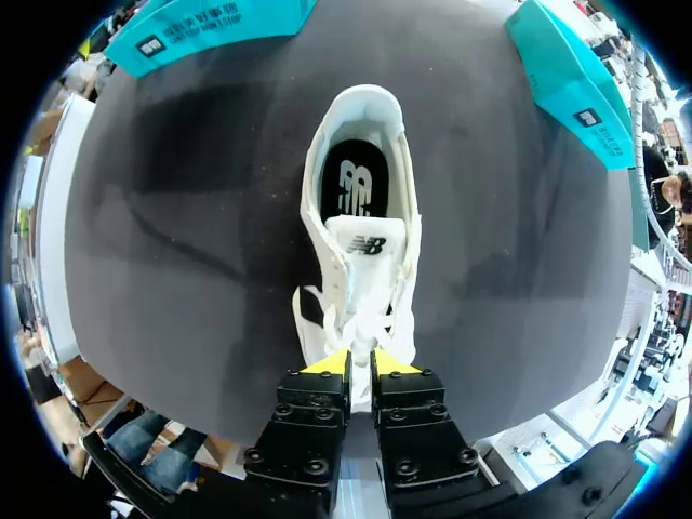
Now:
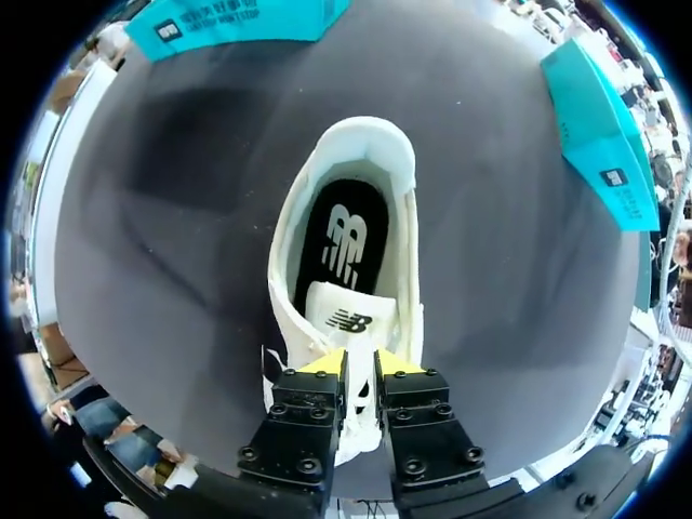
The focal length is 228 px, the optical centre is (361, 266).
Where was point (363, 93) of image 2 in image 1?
[348, 71]
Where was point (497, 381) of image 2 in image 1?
[507, 310]
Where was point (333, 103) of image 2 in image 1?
[323, 83]
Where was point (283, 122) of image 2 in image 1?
[282, 105]
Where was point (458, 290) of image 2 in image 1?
[457, 226]
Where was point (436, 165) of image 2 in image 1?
[420, 124]
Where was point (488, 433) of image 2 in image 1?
[508, 366]
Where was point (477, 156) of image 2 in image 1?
[455, 112]
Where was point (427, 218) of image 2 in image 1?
[420, 168]
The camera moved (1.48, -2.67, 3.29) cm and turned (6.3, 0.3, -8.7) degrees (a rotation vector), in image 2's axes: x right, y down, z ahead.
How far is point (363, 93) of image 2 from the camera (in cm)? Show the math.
Match in image 1: (348, 71)
Lens distortion: too large to triangulate
Estimated depth: about 19.6 cm
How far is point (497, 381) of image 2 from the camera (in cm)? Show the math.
Match in image 1: (507, 310)
Lens distortion: too large to triangulate
Estimated depth: about 23.5 cm
